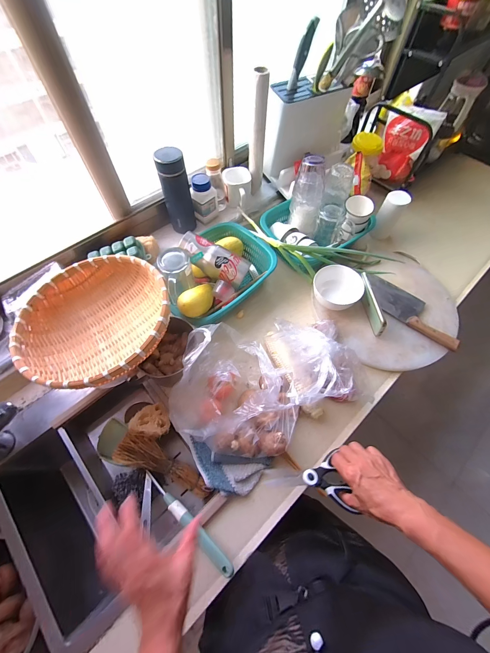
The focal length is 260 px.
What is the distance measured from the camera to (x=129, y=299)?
0.603 meters

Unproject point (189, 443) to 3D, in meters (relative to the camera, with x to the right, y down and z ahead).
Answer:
(-0.116, 0.243, 0.550)

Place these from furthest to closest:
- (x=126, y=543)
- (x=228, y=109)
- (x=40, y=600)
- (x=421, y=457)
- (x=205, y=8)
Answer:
(x=421, y=457)
(x=228, y=109)
(x=205, y=8)
(x=40, y=600)
(x=126, y=543)

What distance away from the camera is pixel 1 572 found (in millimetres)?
590

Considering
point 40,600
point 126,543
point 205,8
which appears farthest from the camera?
point 205,8

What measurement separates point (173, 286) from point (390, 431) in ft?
4.383

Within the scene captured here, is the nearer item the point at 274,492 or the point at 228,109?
the point at 274,492

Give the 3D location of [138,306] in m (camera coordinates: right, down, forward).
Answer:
(-0.238, -0.044, 0.592)

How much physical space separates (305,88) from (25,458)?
3.808ft

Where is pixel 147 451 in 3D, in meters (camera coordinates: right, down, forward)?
(-0.194, 0.248, 0.527)

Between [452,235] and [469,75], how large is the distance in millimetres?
553

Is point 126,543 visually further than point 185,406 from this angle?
No

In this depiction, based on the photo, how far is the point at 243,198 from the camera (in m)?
0.770

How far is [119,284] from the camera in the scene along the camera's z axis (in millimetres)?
610

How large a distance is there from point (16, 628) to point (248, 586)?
55.8 centimetres

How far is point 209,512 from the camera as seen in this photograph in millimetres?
485

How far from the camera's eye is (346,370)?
49.4cm

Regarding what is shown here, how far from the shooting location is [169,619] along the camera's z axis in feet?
1.022

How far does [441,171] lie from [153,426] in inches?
58.41

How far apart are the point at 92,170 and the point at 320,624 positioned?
0.803m

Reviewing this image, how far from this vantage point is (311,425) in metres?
0.585

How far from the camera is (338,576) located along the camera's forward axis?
345 millimetres

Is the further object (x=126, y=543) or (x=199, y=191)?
(x=199, y=191)
